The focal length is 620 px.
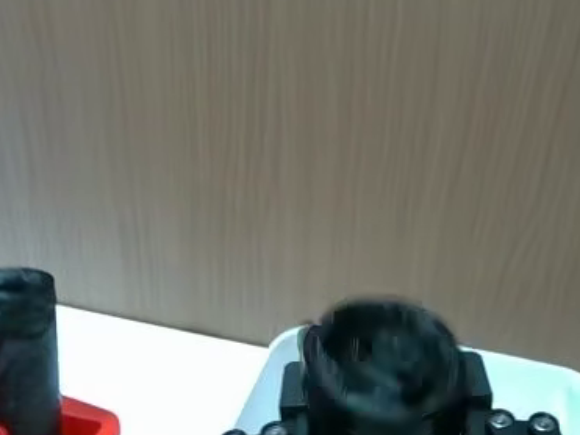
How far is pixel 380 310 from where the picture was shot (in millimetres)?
151

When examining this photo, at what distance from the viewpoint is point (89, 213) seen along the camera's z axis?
20.70 inches

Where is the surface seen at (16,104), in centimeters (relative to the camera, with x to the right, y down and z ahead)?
(-20.8, -8.8, 49.7)

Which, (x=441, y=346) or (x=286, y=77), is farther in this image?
(x=286, y=77)

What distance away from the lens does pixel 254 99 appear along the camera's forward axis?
0.434 metres

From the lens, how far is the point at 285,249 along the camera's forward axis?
485mm

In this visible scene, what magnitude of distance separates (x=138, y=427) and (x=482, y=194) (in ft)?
0.965

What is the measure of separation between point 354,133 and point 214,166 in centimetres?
11.2

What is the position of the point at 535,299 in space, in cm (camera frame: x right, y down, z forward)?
(18.0, 6.1, 43.8)

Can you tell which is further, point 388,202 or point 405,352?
point 388,202

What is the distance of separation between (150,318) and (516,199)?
0.330 m

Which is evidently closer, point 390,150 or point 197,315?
point 390,150

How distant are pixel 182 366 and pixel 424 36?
1.053 ft

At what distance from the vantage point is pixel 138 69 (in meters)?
0.452

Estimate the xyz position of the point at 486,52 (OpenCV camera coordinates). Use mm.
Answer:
(123, -103, 370)

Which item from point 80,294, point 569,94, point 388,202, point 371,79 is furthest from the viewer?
point 80,294

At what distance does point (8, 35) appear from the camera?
1.545ft

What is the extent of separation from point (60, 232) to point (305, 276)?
21.4cm

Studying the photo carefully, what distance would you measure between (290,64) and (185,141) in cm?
10.4

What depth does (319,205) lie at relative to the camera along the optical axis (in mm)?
458

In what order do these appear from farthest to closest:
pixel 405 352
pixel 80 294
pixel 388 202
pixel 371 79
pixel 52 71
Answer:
pixel 80 294 → pixel 52 71 → pixel 388 202 → pixel 371 79 → pixel 405 352

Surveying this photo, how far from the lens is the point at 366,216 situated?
1.475 ft

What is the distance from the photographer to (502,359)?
0.352 meters
